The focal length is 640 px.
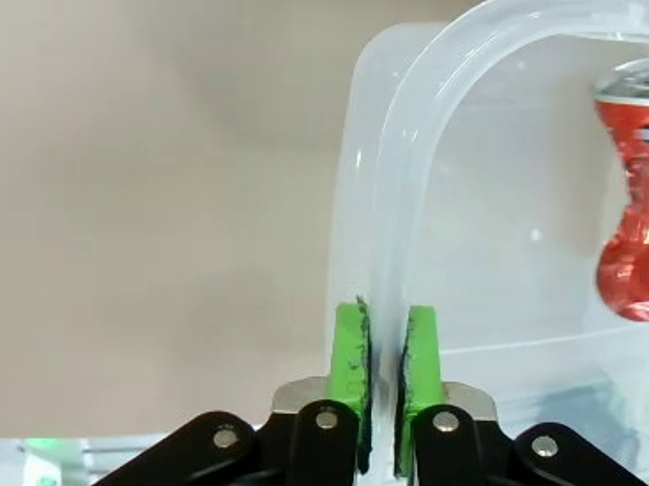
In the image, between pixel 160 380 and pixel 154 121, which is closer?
pixel 154 121

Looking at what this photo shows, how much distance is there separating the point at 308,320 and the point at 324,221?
0.220 ft

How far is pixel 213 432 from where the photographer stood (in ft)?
0.355

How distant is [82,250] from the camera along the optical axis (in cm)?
34.6

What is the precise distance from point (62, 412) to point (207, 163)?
7.62 inches

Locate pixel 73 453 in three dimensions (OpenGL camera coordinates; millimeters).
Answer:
(-241, -205, -565)

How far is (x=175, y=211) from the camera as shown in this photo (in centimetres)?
34.8

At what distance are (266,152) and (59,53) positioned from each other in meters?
0.123

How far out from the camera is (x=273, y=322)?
1.288ft

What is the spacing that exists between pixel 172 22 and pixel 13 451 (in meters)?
0.432

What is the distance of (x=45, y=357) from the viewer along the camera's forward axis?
368 millimetres

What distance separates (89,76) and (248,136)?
0.091 metres

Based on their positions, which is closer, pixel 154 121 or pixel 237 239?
pixel 154 121

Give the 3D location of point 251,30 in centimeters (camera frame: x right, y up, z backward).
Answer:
(-3.8, 10.9, -31.7)

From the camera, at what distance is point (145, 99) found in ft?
1.049

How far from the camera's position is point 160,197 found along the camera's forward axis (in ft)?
1.126

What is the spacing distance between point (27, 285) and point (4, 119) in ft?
0.322

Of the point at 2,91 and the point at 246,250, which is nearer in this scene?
the point at 2,91

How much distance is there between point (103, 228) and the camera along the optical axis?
34.3 centimetres

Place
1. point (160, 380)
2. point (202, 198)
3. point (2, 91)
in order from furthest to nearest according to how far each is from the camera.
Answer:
point (160, 380), point (202, 198), point (2, 91)

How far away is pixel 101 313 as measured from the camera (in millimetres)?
364

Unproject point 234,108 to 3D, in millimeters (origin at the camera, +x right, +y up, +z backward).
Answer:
(-48, 71, -332)

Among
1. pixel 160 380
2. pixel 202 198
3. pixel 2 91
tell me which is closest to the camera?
pixel 2 91
